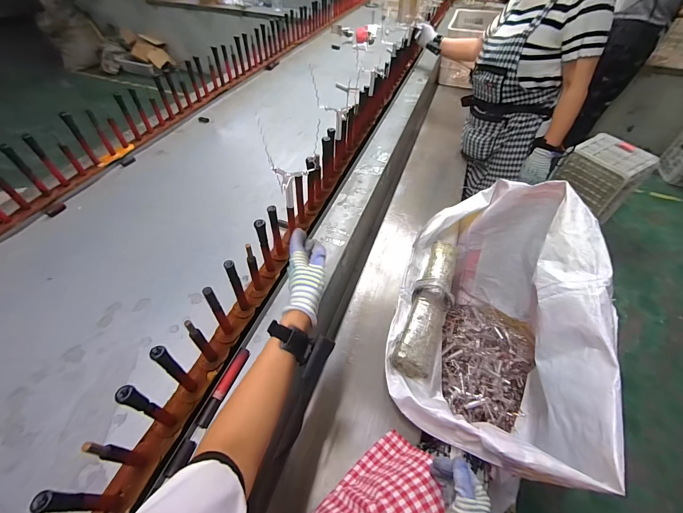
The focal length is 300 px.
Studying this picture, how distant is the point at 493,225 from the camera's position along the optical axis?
1002 mm

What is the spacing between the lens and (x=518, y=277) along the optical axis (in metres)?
1.087

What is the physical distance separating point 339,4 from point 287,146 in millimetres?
1765

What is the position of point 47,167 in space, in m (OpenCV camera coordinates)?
(-0.740, -0.224, 0.755)

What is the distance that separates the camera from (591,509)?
1094 mm

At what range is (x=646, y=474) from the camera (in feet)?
3.573

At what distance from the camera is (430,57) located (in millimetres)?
1591

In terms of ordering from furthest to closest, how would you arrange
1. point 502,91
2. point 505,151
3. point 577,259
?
point 505,151
point 502,91
point 577,259

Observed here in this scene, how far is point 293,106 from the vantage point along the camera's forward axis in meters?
1.169

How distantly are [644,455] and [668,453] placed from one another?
9.7cm

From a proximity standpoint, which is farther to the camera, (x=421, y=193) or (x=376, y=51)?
(x=376, y=51)

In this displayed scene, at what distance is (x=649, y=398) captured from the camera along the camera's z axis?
48.70 inches

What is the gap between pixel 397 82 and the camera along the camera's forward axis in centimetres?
133.2

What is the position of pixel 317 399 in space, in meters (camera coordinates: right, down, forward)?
(-0.053, 0.319, 0.670)

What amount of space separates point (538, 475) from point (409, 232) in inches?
26.91

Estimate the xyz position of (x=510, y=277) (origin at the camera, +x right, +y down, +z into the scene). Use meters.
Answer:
(0.622, 0.076, 1.102)

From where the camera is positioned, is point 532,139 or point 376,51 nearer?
point 532,139

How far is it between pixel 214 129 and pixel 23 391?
0.882 meters

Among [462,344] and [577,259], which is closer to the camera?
[577,259]

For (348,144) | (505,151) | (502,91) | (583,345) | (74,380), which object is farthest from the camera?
(505,151)

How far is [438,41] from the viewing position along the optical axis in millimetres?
1414

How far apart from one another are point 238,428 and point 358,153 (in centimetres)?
84.4

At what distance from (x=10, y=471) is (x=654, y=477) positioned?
1790mm
